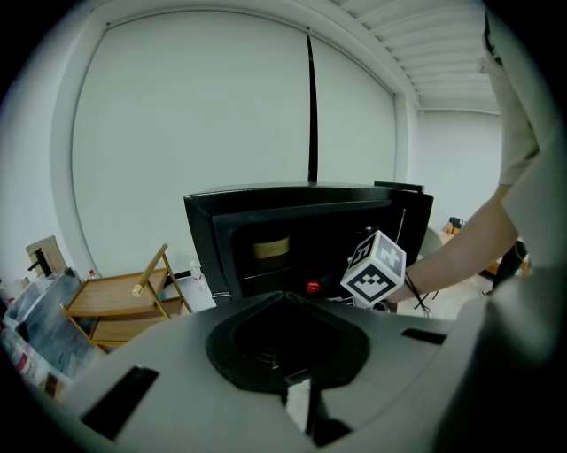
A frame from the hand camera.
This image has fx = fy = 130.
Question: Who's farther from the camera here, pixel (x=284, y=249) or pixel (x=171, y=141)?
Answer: Pixel (x=171, y=141)

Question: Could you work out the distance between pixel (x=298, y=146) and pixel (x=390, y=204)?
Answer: 94.9 centimeters

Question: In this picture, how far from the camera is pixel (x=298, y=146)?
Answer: 95.5 centimeters

